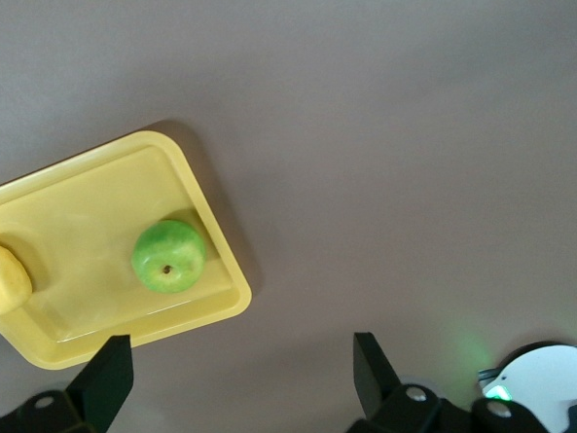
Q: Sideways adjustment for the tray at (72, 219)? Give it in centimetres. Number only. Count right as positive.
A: -21.9
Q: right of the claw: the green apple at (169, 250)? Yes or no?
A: no
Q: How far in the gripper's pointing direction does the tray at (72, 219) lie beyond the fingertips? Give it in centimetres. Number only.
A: 28.6
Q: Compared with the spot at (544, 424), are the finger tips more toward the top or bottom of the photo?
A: top
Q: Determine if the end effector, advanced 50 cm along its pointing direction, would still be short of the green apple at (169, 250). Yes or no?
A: no
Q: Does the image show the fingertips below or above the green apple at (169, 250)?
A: below
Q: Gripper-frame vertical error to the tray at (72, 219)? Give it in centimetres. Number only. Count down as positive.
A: -0.9
